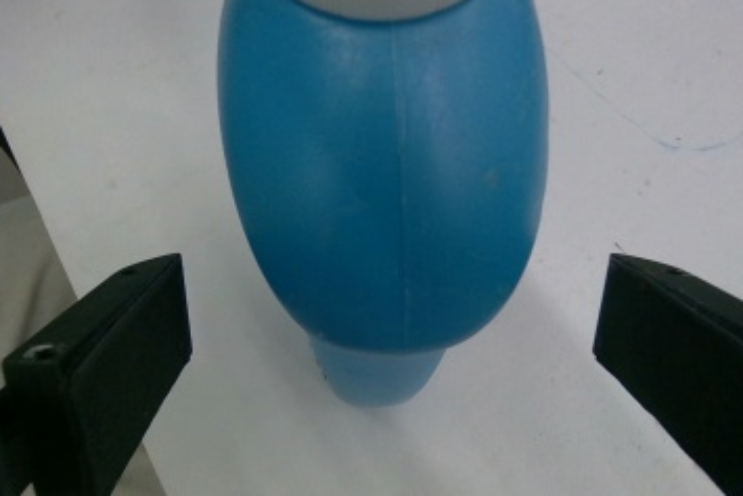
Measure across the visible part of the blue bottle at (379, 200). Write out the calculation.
Real size ≈ 4.5 cm
Opposite edges: (237, 200), (541, 200)
Size in the image = 541 − 237 = 304 px
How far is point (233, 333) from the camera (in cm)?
21.7
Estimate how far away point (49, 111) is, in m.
0.27
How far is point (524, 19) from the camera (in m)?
0.06
